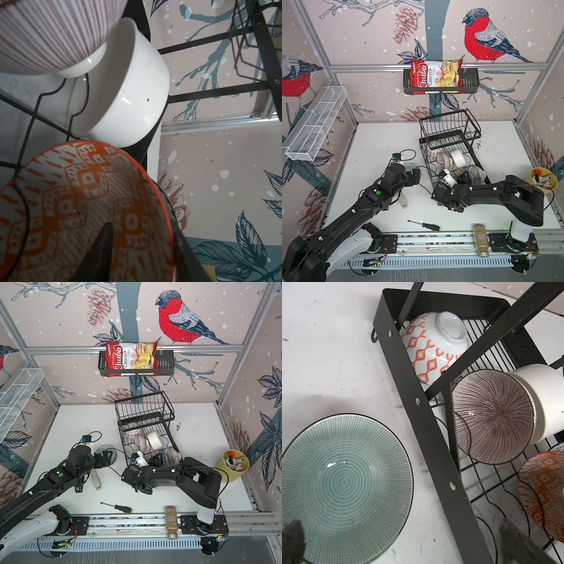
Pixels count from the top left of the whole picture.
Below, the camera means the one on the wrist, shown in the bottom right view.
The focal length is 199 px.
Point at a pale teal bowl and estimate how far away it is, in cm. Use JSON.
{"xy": [344, 483], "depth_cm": 20.0}
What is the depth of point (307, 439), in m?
0.164
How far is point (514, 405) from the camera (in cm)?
25.6
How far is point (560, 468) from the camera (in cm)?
26.2
